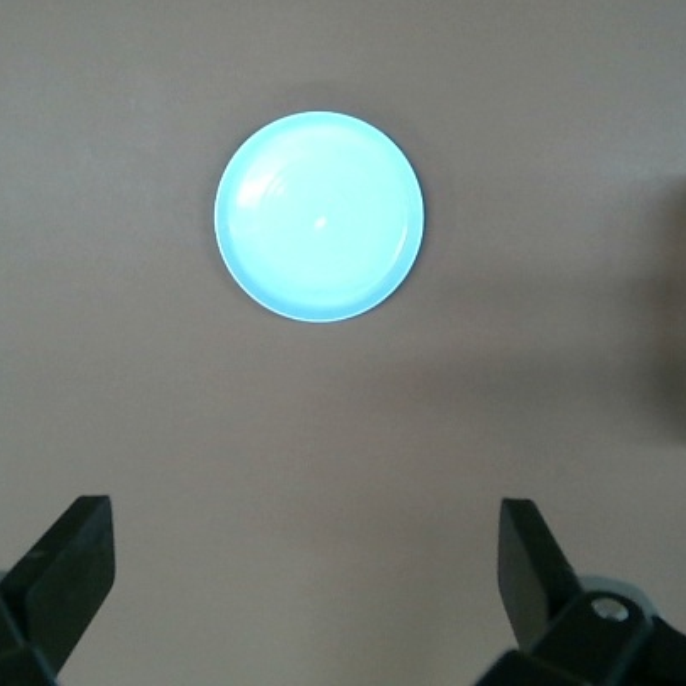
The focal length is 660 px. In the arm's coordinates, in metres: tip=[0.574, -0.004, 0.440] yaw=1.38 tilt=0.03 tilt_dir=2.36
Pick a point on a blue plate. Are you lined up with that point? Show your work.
Blue plate: at (321, 218)
Spot straight below the gripper: (329, 324)
Gap right in the image ≈ -0.004 m
Gap up in the image ≈ 0.097 m
Image right, in the arm's axes = (cos(yaw), sin(yaw)) = (cos(1.38), sin(1.38)) = (0.190, 0.982)
Image up, in the arm's axes = (-sin(yaw), cos(yaw)) = (-0.982, 0.190)
Move = gap right × image right + gap up × image up = -0.004 × (0.190, 0.982) + 0.097 × (-0.982, 0.190) = (-0.096, 0.015) m
Goal = tip + move = (0.574, -0.004) + (-0.096, 0.015) = (0.478, 0.011) m
Distance to move = √((-0.096)² + 0.015²) = 0.097 m
Lined up (within 0.02 m)? 0.097 ≥ 0.02, so no
